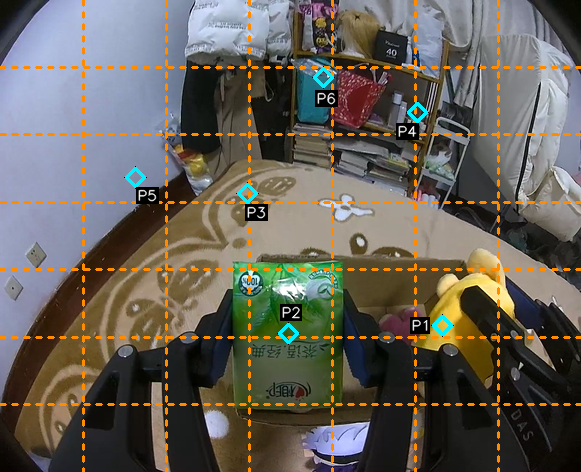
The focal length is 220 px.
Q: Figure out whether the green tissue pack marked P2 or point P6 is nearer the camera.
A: The green tissue pack marked P2.
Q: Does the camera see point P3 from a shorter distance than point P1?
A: No.
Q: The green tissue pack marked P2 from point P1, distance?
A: 102 millimetres.
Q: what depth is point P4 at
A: 929 millimetres.
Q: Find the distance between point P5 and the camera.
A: 910 millimetres.
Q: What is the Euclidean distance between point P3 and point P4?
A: 1081 millimetres.
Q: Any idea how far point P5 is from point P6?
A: 1002 millimetres.
